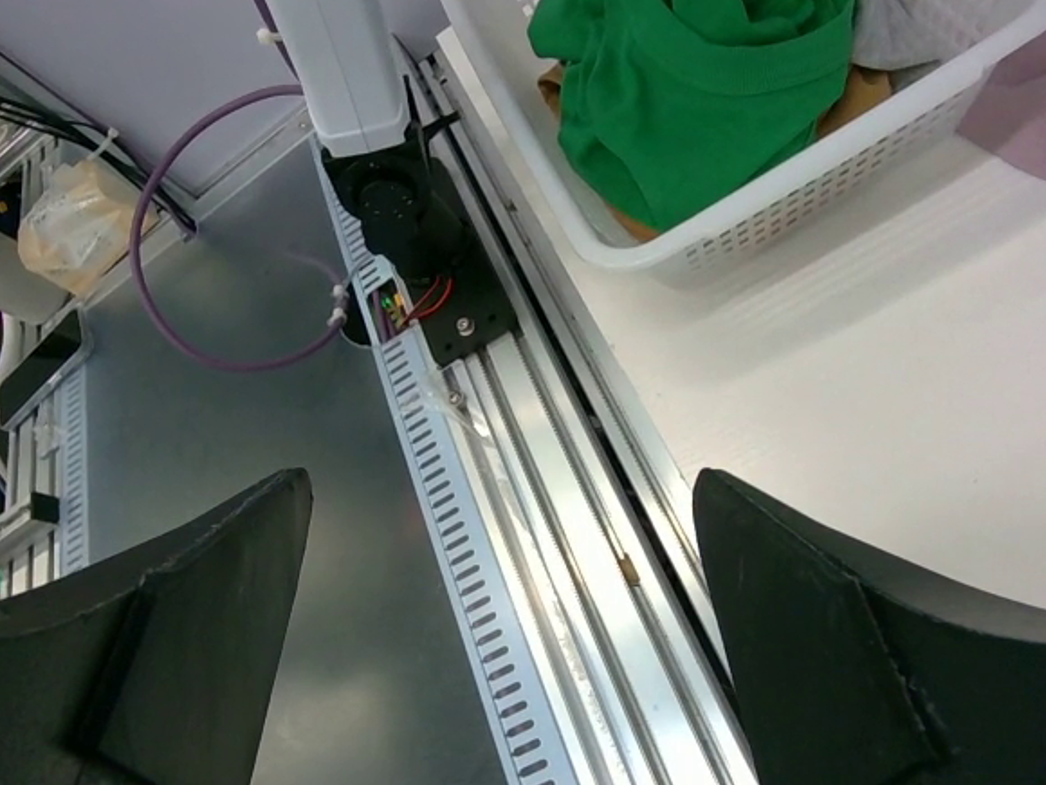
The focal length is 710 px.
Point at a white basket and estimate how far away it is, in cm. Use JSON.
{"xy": [983, 0], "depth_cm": 36.3}
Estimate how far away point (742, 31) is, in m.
0.367
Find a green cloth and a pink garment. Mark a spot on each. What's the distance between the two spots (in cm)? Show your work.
Green cloth: at (707, 67), depth ≈ 36.6 cm
Pink garment: at (1025, 114), depth ≈ 39.6 cm
Difference across the image ≈ 18.9 cm
Depth difference = 39.6 - 36.6 = 3.0 cm
Distance = sqrt(difference across the image^2 + depth difference^2) = sqrt(18.9^2 + 3.0^2) = 19.1 cm
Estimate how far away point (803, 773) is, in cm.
9.5
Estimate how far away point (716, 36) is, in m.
0.370
